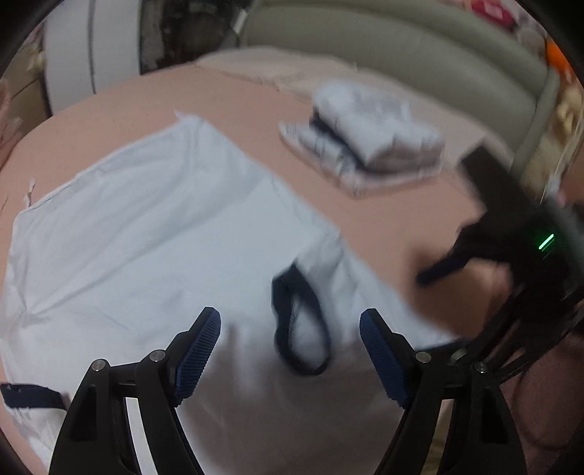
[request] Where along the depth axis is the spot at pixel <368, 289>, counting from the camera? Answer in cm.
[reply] The camera is 17.1 cm from the spot at pixel <368, 289>.
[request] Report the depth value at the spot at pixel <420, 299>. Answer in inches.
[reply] It's 6.9 in away.
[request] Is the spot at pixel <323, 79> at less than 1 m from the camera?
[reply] yes
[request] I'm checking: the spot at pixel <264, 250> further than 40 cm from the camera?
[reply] no
